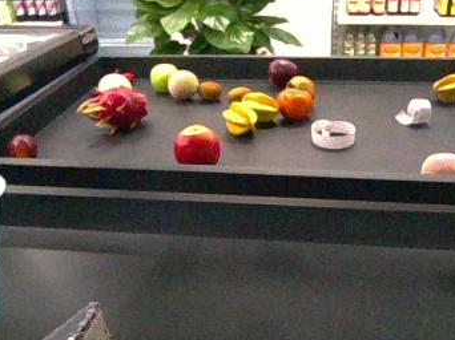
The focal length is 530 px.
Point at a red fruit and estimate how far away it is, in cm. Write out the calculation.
Position in the image: (119, 108)
Opposite edges: (96, 93), (139, 122)
Apparent size = sqrt((139 - 96)^2 + (122 - 93)^2) = 52 px
Real size ≈ 11.6 cm
Distance = focal length * real size / apparent size = 530 * 11.6 / 52 = 118.2 cm
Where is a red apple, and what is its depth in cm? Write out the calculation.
Position in the image: (196, 144)
Opposite edges: (174, 144), (220, 144)
Apparent size = 220 - 174 = 46 px
Real size ≈ 9.0 cm
Distance = focal length * real size / apparent size = 530 * 9.0 / 46 = 103.7 cm
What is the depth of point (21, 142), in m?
1.090
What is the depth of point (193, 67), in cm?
161.0
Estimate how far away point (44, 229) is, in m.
0.899
